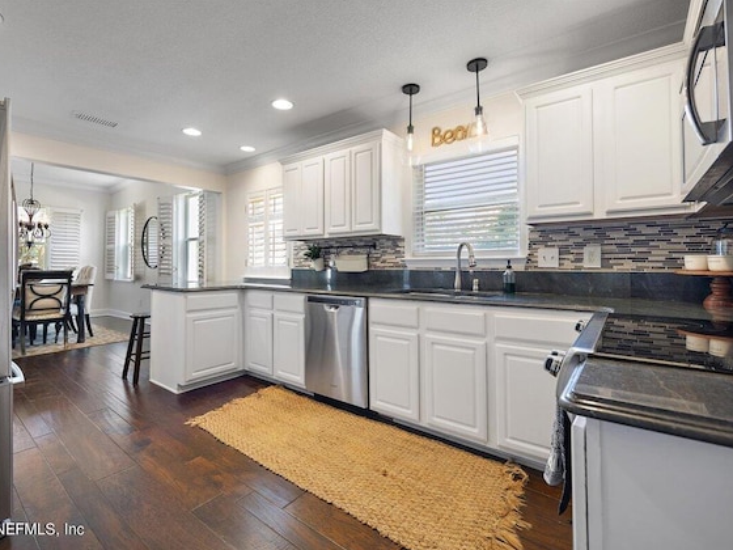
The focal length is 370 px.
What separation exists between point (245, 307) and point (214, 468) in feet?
5.76

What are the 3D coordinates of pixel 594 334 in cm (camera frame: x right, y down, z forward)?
(64, 17, 104)

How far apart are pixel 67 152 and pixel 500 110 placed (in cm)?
396

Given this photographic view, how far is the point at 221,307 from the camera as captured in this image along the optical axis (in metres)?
3.33

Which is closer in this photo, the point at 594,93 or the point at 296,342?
the point at 594,93

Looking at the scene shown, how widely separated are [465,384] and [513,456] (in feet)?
1.47

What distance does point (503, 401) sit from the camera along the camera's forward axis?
6.47 feet

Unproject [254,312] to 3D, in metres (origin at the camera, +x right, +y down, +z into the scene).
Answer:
(-1.04, 0.35, 3.39)

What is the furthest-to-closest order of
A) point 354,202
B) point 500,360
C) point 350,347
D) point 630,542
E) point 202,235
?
point 202,235 → point 354,202 → point 350,347 → point 500,360 → point 630,542

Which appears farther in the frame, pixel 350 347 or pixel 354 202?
pixel 354 202

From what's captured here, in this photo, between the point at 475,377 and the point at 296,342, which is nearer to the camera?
the point at 475,377

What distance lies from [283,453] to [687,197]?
90.7 inches

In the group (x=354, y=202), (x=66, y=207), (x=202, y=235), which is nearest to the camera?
(x=354, y=202)

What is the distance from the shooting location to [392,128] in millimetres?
3216

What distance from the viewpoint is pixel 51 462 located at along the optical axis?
197 centimetres

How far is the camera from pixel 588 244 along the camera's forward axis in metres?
2.33

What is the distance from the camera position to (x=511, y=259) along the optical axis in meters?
2.62

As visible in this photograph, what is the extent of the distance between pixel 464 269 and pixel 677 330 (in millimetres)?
1712

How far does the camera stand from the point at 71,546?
4.59 feet

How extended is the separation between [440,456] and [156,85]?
319 centimetres

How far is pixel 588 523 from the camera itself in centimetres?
58

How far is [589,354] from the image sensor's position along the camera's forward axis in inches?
31.8

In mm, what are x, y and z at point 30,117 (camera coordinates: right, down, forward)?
(-2940, -1379, 3148)
